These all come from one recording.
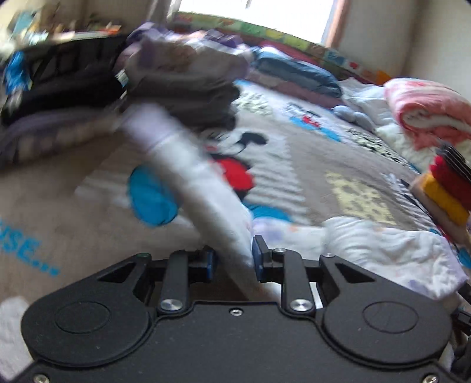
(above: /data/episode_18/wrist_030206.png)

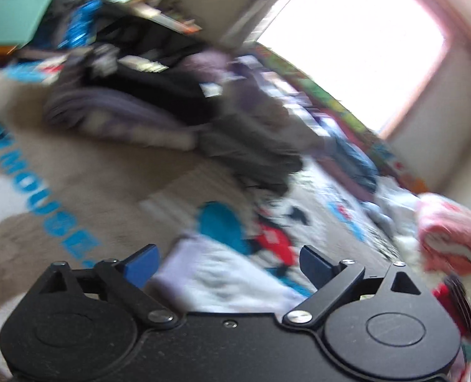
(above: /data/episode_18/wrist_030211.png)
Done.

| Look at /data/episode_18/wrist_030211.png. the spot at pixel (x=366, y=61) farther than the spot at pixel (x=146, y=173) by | 46.4 in |
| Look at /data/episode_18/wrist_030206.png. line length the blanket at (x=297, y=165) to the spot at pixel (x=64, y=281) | 15.9 in |
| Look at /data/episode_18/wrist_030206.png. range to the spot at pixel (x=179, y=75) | 13.7 in |
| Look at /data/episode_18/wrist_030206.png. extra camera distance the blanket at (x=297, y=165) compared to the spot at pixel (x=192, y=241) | 7.9 in |
